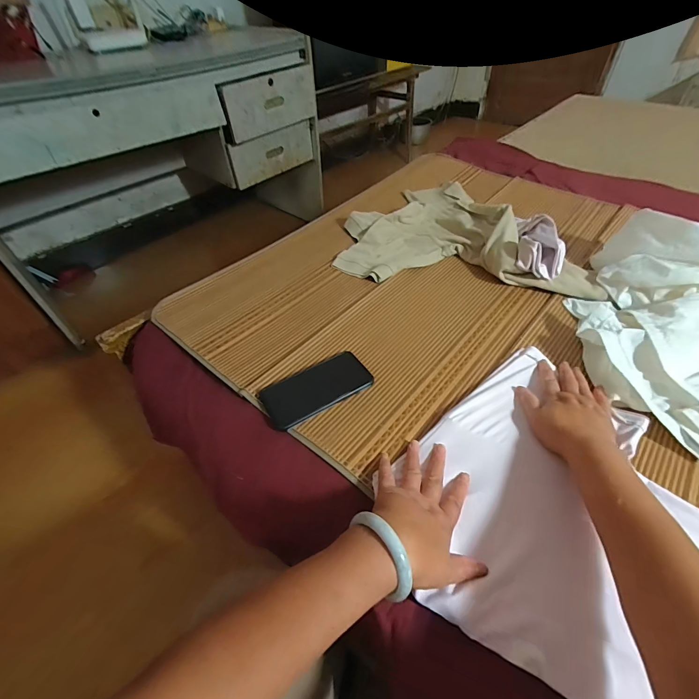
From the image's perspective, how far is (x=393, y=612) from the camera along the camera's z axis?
13.53 inches

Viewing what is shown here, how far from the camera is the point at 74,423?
102.9 centimetres

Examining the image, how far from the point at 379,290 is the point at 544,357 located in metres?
0.31

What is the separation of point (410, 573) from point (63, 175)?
4.266 ft

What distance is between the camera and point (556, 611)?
1.090ft

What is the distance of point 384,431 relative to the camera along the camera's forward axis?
0.47 metres

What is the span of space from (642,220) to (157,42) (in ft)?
4.79

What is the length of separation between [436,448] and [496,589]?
0.503 feet

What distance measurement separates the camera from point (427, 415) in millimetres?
489

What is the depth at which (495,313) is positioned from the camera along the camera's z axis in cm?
62.9

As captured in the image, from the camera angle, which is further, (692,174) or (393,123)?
(393,123)

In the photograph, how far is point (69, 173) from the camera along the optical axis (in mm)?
998

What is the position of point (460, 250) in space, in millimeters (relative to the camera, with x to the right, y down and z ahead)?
(239, -212, 743)

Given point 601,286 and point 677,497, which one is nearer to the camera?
point 677,497

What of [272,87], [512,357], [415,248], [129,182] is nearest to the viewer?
[512,357]

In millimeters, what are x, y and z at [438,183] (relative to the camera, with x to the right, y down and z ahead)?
(248, -465, 966)

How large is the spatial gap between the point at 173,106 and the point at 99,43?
0.960ft

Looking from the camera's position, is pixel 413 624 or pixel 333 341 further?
pixel 333 341

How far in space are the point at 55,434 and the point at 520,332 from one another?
1214 mm

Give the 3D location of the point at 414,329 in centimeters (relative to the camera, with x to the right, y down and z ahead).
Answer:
(11.5, -3.6, 61.0)

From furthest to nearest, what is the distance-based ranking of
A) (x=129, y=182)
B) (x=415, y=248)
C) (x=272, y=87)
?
1. (x=129, y=182)
2. (x=272, y=87)
3. (x=415, y=248)

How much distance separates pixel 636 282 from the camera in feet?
1.95

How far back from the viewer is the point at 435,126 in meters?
2.40
